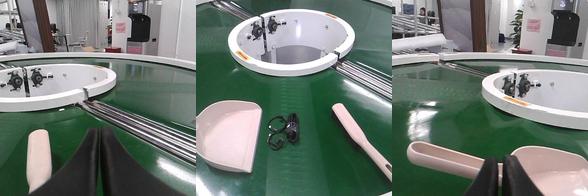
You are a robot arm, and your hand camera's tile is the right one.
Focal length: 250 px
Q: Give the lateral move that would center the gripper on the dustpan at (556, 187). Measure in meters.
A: Right by 0.094 meters.
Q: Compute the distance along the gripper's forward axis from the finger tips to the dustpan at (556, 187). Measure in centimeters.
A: 21.8 centimeters.
